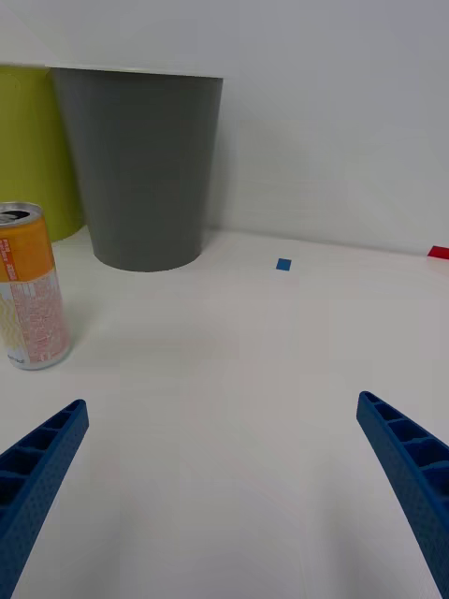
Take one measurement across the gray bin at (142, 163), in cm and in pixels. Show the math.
Physical span ≈ 22.3 cm
Edges: (124, 268), (137, 73)
Apparent span = √((137 - 124)² + (268 - 73)²) = 195 px
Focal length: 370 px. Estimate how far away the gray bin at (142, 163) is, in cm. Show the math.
Distance from the camera = focal length × physical span / apparent span = 370 × 22.3 / 195 = 42.3 cm
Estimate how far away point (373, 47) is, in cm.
45.0
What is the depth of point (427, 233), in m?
0.56
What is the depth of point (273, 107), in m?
0.51
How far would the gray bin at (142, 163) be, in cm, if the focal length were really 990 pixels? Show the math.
Distance from the camera = focal length × physical span / apparent span = 990 × 22.3 / 195 = 113.2 cm
